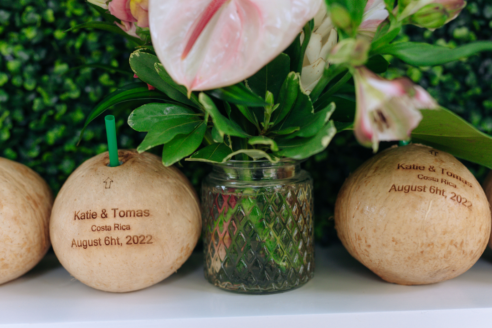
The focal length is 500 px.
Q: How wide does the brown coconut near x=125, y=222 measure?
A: 4.7 in
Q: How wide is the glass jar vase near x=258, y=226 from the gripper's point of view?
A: 3.5 in
